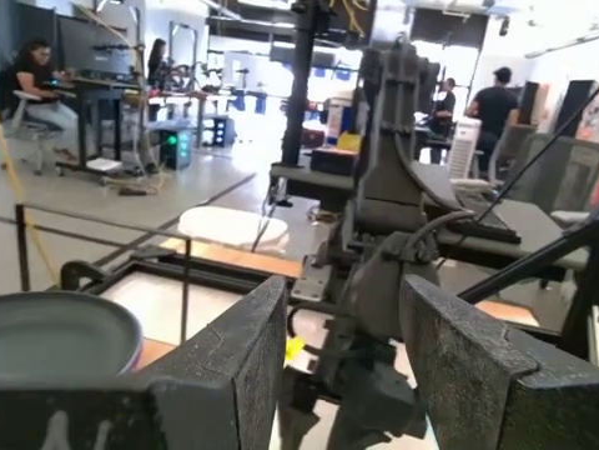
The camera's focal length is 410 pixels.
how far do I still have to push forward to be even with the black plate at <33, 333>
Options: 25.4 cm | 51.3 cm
25.4 cm

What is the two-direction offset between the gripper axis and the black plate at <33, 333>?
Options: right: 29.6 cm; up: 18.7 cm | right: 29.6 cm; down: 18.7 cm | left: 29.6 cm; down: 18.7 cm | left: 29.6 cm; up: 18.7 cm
left: 29.6 cm; down: 18.7 cm

